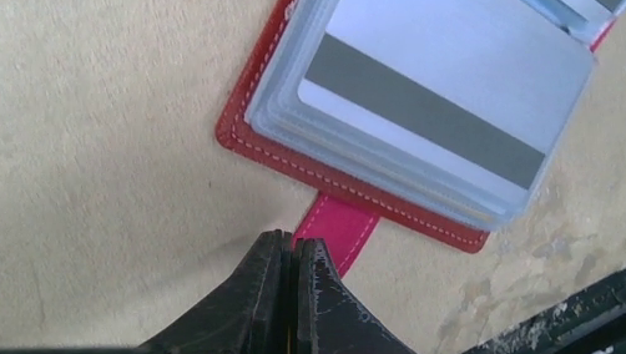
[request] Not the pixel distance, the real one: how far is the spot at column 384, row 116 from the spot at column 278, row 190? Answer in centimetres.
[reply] That's roughly 4.1 cm.
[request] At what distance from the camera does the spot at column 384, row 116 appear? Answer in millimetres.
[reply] Close to 148 mm.
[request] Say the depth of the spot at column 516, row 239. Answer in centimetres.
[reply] That's 20.4 cm.
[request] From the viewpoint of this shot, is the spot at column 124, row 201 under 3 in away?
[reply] Nope
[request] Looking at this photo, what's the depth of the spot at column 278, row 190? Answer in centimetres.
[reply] 16.5 cm, roughly.
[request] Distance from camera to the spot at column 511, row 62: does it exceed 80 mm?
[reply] Yep
